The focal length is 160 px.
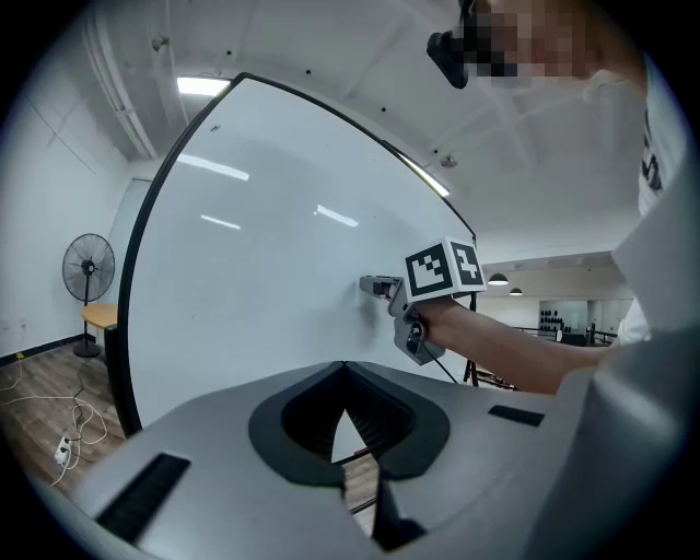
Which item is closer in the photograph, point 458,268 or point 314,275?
point 458,268

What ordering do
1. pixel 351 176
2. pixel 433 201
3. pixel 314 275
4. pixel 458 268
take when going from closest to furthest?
pixel 458 268 → pixel 314 275 → pixel 351 176 → pixel 433 201

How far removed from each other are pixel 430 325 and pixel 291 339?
0.21 metres

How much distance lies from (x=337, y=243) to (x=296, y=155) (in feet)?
0.63

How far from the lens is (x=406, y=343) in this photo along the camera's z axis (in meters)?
0.22

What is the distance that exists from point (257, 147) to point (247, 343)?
13.24 inches

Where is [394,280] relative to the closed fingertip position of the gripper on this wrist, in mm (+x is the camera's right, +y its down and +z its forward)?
(58, -52, 125)

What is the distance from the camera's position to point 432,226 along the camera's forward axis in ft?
1.67

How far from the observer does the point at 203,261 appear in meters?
0.19

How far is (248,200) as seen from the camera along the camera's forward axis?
22.4 cm

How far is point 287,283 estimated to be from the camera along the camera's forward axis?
257 mm

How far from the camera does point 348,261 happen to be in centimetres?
32.1

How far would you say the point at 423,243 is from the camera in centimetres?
47.1

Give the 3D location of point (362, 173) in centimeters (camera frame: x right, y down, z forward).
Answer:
(3.3, -25.3, 35.1)

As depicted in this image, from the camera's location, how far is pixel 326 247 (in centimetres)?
29.7

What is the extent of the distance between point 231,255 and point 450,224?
72.5 cm

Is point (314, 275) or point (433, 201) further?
point (433, 201)

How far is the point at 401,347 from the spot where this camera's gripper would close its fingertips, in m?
0.15

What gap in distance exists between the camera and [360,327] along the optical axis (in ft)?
1.09

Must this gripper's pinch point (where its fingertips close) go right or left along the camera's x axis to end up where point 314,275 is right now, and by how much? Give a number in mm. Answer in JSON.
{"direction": "left", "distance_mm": 67}

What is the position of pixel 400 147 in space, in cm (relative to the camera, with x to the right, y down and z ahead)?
(74.8, -190.8, 193.5)

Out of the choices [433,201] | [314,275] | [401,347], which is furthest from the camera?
[433,201]

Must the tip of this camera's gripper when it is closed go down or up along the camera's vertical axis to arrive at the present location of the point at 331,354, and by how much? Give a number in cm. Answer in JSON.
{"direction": "down", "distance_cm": 8.8}

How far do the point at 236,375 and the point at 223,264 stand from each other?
17.1 cm

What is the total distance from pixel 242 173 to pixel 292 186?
0.09 metres

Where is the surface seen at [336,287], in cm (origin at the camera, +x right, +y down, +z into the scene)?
(-2.3, 1.4, 30.5)

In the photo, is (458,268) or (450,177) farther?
(450,177)
